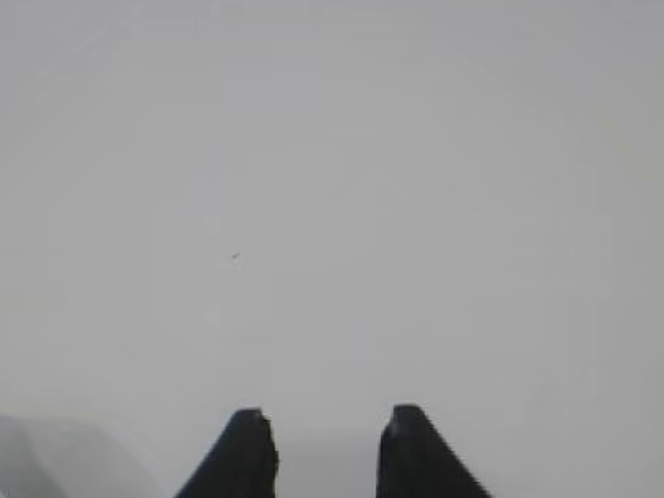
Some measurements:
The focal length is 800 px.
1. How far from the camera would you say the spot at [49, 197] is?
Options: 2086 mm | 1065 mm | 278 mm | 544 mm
544 mm
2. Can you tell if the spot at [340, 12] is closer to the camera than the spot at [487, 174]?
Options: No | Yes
No
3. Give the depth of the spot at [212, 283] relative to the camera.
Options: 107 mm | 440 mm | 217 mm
440 mm
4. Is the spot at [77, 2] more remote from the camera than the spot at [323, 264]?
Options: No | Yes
Yes
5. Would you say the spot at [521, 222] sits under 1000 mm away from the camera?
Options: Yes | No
Yes
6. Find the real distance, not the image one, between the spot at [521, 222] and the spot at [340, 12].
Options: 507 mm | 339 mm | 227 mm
339 mm
